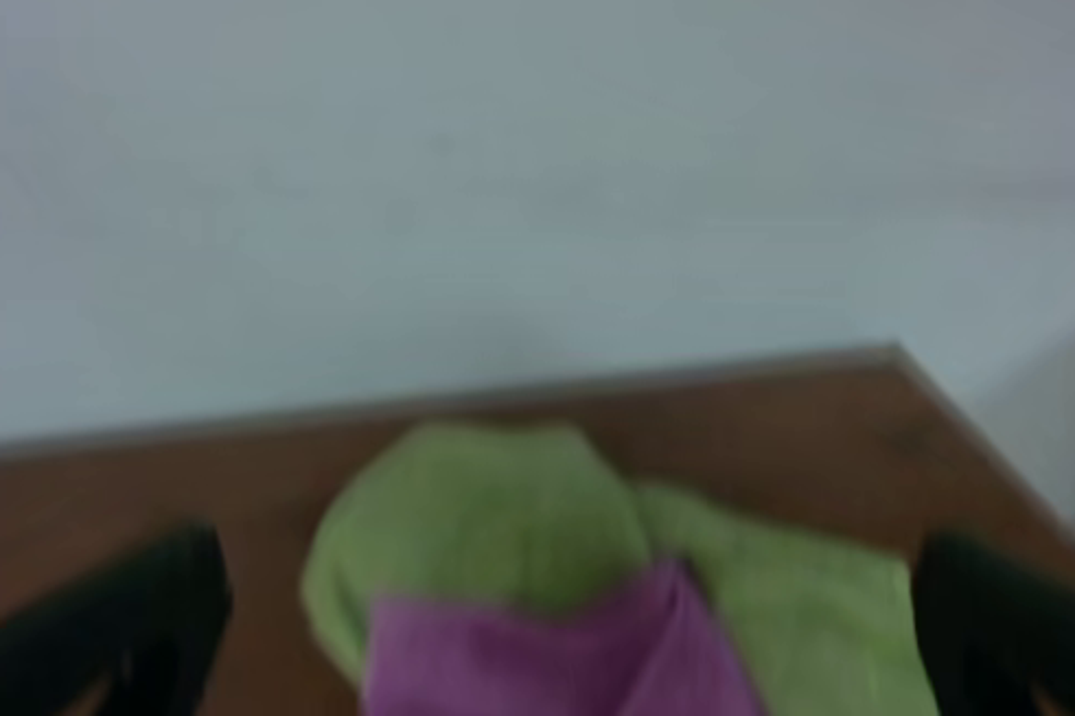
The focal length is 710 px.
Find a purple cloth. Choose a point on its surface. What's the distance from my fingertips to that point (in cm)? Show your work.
Where the fingertips would meet: pixel (559, 579), depth ≈ 9.5 cm
Purple cloth: pixel (638, 660), depth ≈ 29.5 cm
Forward = object depth - fingertip depth = 29.5 - 9.5 = 20.0 cm
Right of the fingertips ≈ 3.3 cm
Down from the fingertips ≈ 10.8 cm
Distance = sqrt(forward^2 + right^2 + down^2) = sqrt(20.0^2 + 3.3^2 + 10.8^2) = 23.0 cm
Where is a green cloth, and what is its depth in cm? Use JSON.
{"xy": [487, 515], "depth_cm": 34.9}
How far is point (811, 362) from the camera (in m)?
0.551
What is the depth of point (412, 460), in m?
0.381
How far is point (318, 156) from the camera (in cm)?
37.6
